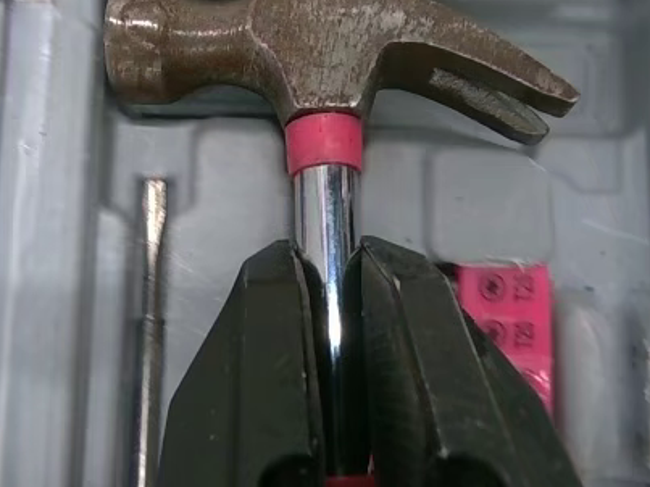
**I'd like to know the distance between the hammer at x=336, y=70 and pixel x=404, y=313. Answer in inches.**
Around 1.7 inches.

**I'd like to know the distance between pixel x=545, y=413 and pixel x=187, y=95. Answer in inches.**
Around 2.9 inches.

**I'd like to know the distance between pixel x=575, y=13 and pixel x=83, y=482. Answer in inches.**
Around 4.8 inches.

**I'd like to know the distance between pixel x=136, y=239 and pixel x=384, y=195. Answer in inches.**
Around 1.7 inches.

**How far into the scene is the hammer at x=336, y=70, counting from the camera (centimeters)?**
Around 9.9 centimeters.

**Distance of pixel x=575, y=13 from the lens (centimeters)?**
Around 12.4 centimeters.

